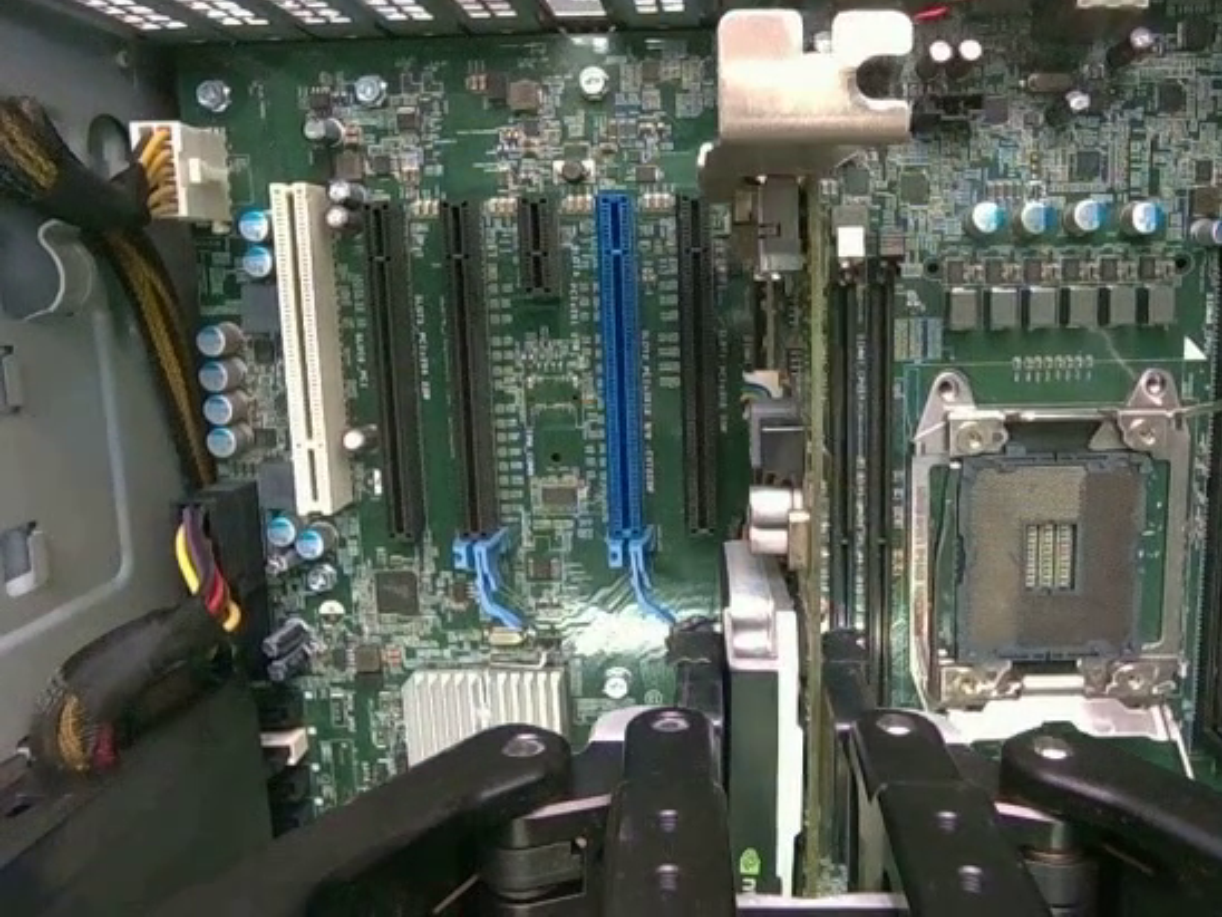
If a divider were set up midway between the graphics card at (781,518) and the empty processor socket at (1049,541), which compartment would the empty processor socket at (1049,541) end up in, from the camera's view: right or left?
=> right
From the camera's view, which side of the empty processor socket at (1049,541) faces away from the graphics card at (781,518), left or right, so a sideways reach there won't hit the graphics card at (781,518)?
=> right
If you ran a tape measure from the lens to each object, which of the graphics card at (781,518) or the empty processor socket at (1049,541) would give the larger reading?
=> the empty processor socket
